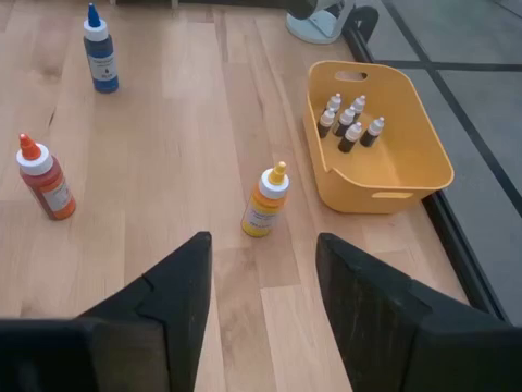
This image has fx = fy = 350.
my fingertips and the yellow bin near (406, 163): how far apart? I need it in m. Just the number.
0.422
